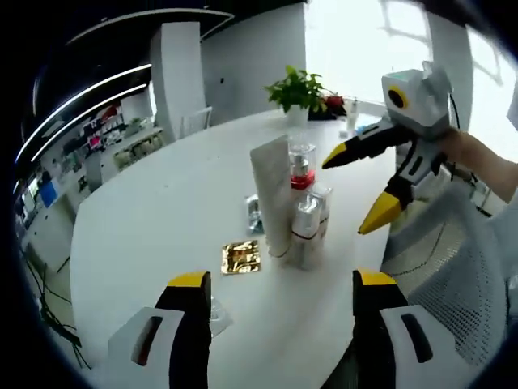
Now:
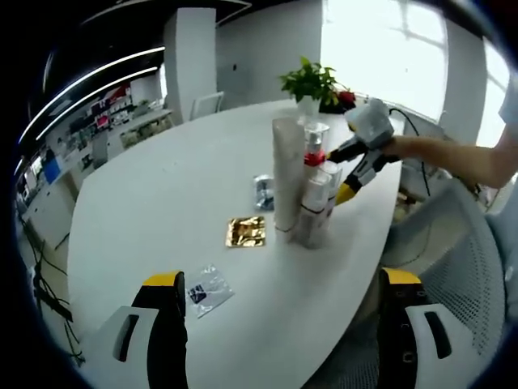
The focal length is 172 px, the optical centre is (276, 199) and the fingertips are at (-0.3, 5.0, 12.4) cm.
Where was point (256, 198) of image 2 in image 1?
[249, 220]
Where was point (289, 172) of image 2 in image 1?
[275, 199]
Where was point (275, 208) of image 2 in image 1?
[266, 234]
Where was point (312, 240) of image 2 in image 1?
[306, 263]
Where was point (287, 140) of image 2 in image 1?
[270, 167]
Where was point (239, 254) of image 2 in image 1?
[235, 280]
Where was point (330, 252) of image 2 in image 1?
[326, 272]
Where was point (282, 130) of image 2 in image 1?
[263, 159]
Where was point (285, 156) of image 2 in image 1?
[269, 183]
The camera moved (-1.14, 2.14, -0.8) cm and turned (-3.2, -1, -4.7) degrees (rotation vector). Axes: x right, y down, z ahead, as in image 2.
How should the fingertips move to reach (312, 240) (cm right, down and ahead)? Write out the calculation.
In image 1: (306, 263)
Lens distortion: too large to triangulate
Estimated depth: about 24.8 cm
Right of the camera: about 5.4 cm
Down from the camera: about 6.1 cm
From the fingertips = (right, down, depth) - fingertips = (5.4, 6.1, 24.8) - (-0.3, 5.0, 12.4) = (5.7, 1.1, 12.4) cm
Would closing now pinch that exact spot? no
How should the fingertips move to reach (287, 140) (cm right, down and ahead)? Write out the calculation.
In image 1: (270, 167)
Lens distortion: too large to triangulate
Estimated depth: about 16.0 cm
Right of the camera: about 1.1 cm
Down from the camera: about -5.7 cm
From the fingertips = (right, down, depth) - fingertips = (1.1, -5.7, 16.0) - (-0.3, 5.0, 12.4) = (1.4, -10.7, 3.6) cm
Would closing now pinch that exact spot? no
